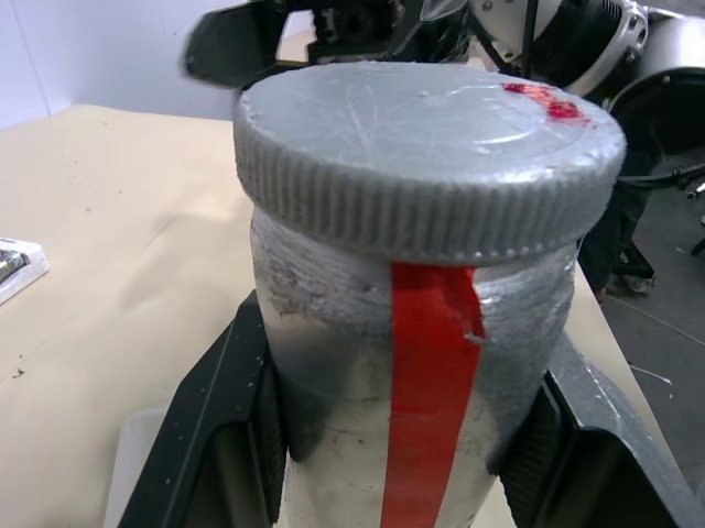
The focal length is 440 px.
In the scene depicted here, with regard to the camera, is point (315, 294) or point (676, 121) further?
point (676, 121)

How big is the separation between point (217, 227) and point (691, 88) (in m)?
0.363

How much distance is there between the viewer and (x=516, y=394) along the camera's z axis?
0.059 metres

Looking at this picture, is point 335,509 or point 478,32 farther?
point 478,32

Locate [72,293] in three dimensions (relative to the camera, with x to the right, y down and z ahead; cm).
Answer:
(-21.1, 2.1, 32.5)

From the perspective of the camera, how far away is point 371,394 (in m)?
0.057

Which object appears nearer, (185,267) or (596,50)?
(596,50)

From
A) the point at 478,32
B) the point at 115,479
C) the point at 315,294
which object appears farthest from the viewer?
the point at 478,32

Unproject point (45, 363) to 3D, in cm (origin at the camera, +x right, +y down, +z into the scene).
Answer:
(-19.2, 6.2, 26.9)

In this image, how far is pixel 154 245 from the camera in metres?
0.380

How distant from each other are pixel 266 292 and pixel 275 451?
0.027 m

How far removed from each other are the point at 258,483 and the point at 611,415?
0.051 metres

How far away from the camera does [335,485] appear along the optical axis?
0.070 meters

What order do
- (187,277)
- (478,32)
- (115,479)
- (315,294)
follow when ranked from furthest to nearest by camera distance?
(187,277), (478,32), (115,479), (315,294)

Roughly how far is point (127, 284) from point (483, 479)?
0.331m

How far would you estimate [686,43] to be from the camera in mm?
233

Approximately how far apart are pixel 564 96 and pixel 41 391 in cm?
30.1

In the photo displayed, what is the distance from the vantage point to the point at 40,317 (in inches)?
11.90

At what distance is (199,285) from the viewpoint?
0.338m

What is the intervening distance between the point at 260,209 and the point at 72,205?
0.470 m

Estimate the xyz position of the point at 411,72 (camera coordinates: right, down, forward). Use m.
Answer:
(0.010, -0.032, 0.071)

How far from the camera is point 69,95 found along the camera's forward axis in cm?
68.8

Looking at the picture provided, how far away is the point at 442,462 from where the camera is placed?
6.3 centimetres
